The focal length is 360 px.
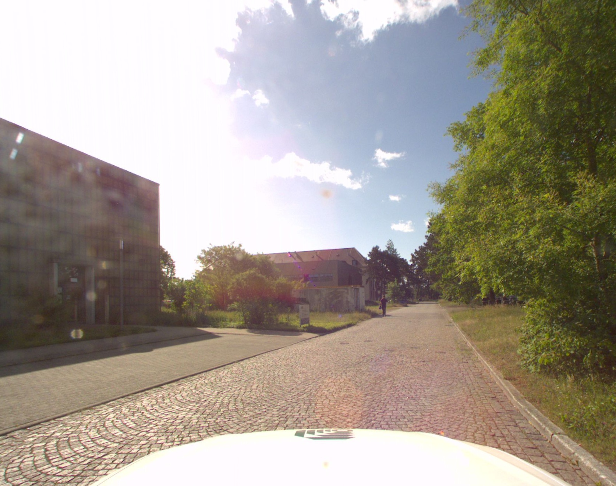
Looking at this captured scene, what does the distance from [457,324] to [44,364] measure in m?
17.1

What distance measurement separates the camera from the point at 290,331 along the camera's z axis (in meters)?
16.1

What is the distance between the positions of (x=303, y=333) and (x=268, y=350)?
5046 mm

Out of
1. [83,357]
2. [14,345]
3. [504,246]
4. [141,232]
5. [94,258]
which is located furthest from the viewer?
[141,232]

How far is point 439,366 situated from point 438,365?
0.11 meters

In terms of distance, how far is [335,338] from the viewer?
45.5ft

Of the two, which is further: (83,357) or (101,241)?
(101,241)

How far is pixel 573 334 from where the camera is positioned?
5.21 m

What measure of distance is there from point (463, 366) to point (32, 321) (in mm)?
16759

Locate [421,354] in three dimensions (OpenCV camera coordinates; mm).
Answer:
(3023, 2927, 9062)

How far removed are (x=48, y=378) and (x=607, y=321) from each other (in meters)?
9.79

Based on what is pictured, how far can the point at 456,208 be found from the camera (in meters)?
7.81

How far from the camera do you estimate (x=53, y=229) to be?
66.4 ft

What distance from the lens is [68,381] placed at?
6.57m

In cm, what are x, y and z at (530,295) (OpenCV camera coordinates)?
(458, 108, 711)

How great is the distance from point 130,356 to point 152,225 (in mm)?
19521

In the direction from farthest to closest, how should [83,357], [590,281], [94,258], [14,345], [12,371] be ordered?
[94,258]
[14,345]
[83,357]
[12,371]
[590,281]

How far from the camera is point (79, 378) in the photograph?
6.66 meters

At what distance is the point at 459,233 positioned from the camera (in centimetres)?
742

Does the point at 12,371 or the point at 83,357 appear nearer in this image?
the point at 12,371

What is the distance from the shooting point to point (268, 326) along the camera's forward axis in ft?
58.0

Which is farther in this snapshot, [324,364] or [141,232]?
[141,232]

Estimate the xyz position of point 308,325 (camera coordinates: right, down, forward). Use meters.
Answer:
(0.02, 4.13, 17.59)
